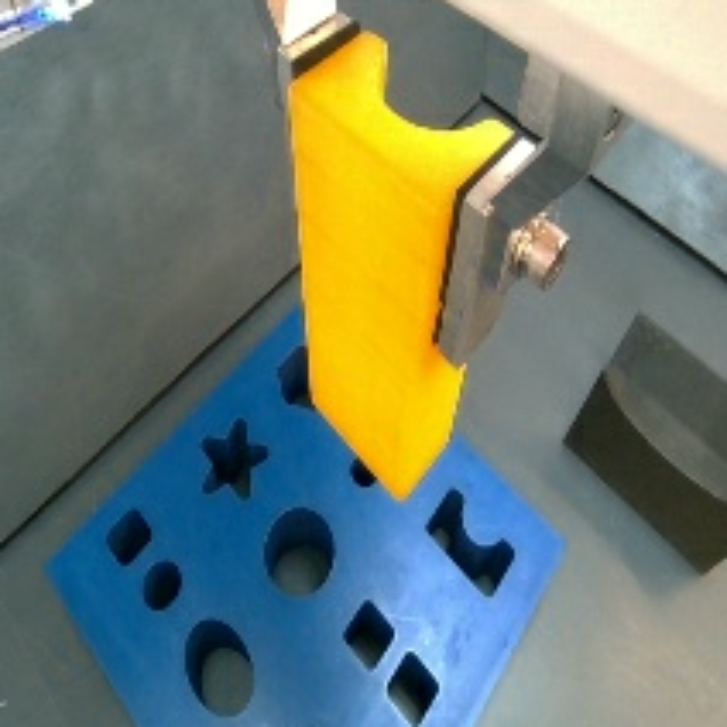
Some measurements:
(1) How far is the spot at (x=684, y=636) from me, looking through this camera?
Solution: roughly 14.6 inches
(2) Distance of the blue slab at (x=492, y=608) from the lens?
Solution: roughly 12.7 inches
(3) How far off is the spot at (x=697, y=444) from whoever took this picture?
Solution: roughly 17.2 inches
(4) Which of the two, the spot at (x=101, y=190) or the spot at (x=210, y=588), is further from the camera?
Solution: the spot at (x=101, y=190)
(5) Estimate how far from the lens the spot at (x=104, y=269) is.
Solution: roughly 15.4 inches
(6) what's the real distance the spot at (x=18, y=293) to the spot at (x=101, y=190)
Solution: roughly 3.1 inches
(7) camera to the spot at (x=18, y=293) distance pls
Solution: roughly 13.8 inches
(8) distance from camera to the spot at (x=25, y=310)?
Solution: roughly 14.0 inches
